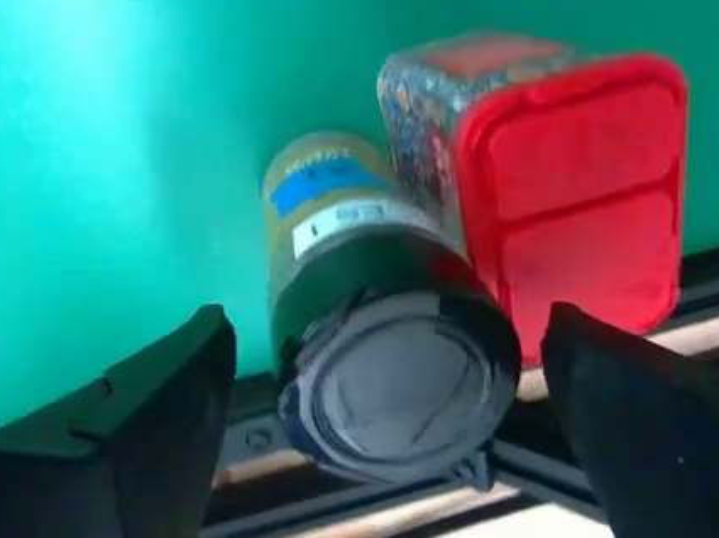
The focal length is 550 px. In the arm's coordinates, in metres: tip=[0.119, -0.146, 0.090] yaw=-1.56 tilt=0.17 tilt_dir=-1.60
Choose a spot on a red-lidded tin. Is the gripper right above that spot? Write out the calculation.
Red-lidded tin: at (537, 129)
Going straight down, the gripper lands at: (387, 333)
Gap right in the image ~ 0.030 m
Gap up in the image ~ 0.039 m
Image right, in the arm's axes = (cos(yaw), sin(yaw)) = (cos(-1.56), sin(-1.56)) = (0.011, -1.000)
Image up, in the arm's axes = (-sin(yaw), cos(yaw)) = (1.000, 0.011)
Move = gap right * image right + gap up * image up = 0.030 * (0.011, -1.000) + 0.039 * (1.000, 0.011) = (0.039, -0.030) m
New position = tip + move = (0.119, -0.146) + (0.039, -0.030) = (0.158, -0.176) m
Distance to move = sqrt(0.039**2 + (-0.030)**2) = 0.049 m
Lined up (within 0.02 m)? 0.049 >= 0.02, so no
